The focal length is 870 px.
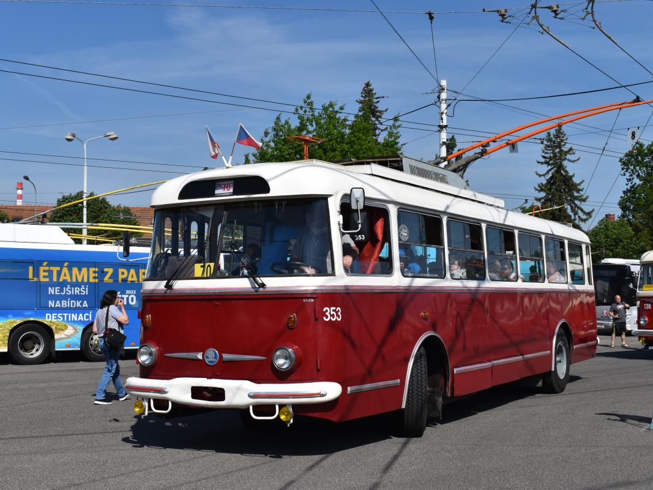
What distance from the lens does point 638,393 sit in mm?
13469

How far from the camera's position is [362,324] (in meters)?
8.43

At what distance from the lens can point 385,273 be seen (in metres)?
8.93

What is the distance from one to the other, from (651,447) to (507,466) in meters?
1.89

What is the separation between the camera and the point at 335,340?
8.05 meters

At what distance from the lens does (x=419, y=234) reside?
972 centimetres

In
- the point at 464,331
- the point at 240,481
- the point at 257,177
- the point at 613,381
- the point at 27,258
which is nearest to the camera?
the point at 240,481

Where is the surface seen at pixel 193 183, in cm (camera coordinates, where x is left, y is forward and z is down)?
(138, 900, -64)

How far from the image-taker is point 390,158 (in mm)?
11111

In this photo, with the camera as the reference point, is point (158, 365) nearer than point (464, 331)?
Yes

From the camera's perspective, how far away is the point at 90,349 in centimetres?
2144

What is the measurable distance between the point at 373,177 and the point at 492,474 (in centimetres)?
333

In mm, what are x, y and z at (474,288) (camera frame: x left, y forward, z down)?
(-1861, 10891, 550)

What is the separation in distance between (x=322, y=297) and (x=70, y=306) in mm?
14548

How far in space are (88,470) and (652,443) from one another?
18.4 ft

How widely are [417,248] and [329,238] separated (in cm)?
169

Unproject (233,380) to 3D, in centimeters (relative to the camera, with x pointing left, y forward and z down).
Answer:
(87, 812, 126)

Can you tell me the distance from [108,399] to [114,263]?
9.49m

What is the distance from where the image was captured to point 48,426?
1042 cm

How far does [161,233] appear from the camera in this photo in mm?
9225

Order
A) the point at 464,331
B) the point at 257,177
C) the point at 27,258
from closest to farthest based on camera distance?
the point at 257,177 → the point at 464,331 → the point at 27,258

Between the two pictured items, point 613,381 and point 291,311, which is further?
point 613,381

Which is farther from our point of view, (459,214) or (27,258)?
(27,258)
